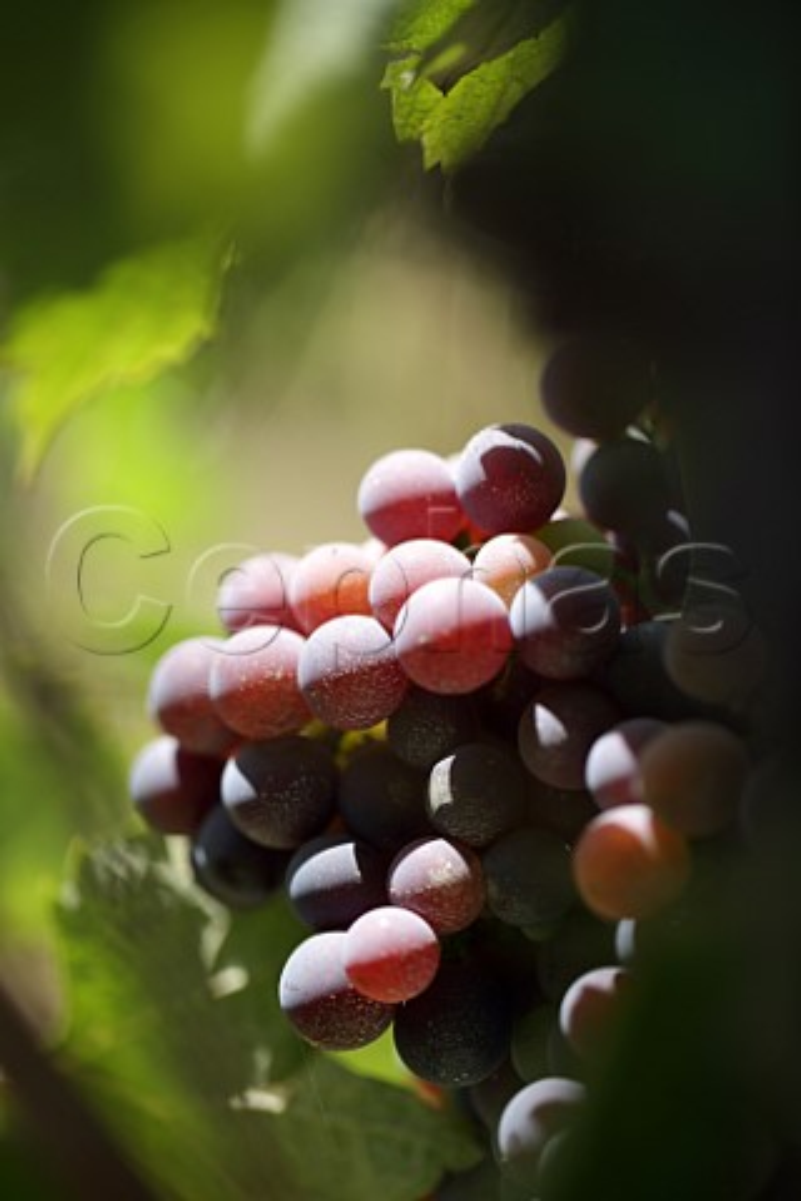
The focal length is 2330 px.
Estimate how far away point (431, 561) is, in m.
0.28
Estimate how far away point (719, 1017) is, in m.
0.20
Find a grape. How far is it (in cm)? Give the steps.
Pixel: (454, 1029)
Edges: (424, 1079), (484, 977)
Apparent span = √((484 - 424)² + (1079 - 977)²) = 118 px
Actual span ≈ 1.4 cm
Distance = focal length × actual span / apparent span = 2330 × 1.4 / 118 = 27.6 cm
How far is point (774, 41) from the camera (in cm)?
21.4
